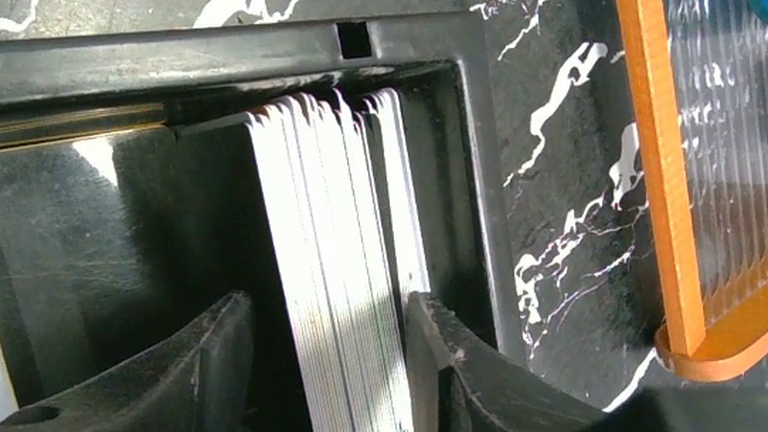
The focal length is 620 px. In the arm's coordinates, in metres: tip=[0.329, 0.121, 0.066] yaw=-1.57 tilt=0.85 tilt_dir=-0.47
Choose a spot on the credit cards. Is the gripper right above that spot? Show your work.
Credit cards: pixel (326, 211)
Going straight down, the gripper lands at: (327, 304)
Offset right in the picture ≈ -0.007 m
Offset up in the picture ≈ 0.024 m
Picture right, in the arm's axes = (cos(yaw), sin(yaw)) = (cos(-1.57), sin(-1.57)) = (0.001, -1.000)
Picture up, in the arm's axes = (-sin(yaw), cos(yaw)) = (1.000, 0.001)
Move = offset right × picture right + offset up × picture up = -0.007 × (0.001, -1.000) + 0.024 × (1.000, 0.001) = (0.024, 0.007) m
Target = tip + move = (0.329, 0.121) + (0.024, 0.007) = (0.353, 0.128) m
Length of the move = √(0.024² + 0.007²) = 0.025 m
Lined up (within 0.02 m)? 0.025 ≥ 0.02, so no
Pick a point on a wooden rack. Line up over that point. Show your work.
Wooden rack: pixel (642, 98)
Going straight down, the gripper lands at: (327, 304)
Offset right in the picture ≈ 0.153 m
Offset up in the picture ≈ 0.056 m
Picture right, in the arm's axes = (cos(yaw), sin(yaw)) = (cos(-1.57), sin(-1.57)) = (0.001, -1.000)
Picture up, in the arm's axes = (-sin(yaw), cos(yaw)) = (1.000, 0.001)
Move = offset right × picture right + offset up × picture up = 0.153 × (0.001, -1.000) + 0.056 × (1.000, 0.001) = (0.056, -0.153) m
Target = tip + move = (0.329, 0.121) + (0.056, -0.153) = (0.385, -0.032) m
Length of the move = √(0.056² + (-0.153)²) = 0.163 m
Lined up to begin with (within 0.02 m)? 0.163 ≥ 0.02, so no
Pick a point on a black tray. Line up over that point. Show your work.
Black tray: pixel (183, 55)
Going straight down, the gripper lands at: (327, 304)
Offset right in the picture ≈ -0.039 m
Offset up in the picture ≈ 0.052 m
Picture right, in the arm's axes = (cos(yaw), sin(yaw)) = (cos(-1.57), sin(-1.57)) = (0.001, -1.000)
Picture up, in the arm's axes = (-sin(yaw), cos(yaw)) = (1.000, 0.001)
Move = offset right × picture right + offset up × picture up = -0.039 × (0.001, -1.000) + 0.052 × (1.000, 0.001) = (0.052, 0.039) m
Target = tip + move = (0.329, 0.121) + (0.052, 0.039) = (0.381, 0.160) m
Length of the move = √(0.052² + 0.039²) = 0.065 m
Lined up to begin with (within 0.02 m)? 0.065 ≥ 0.02, so no
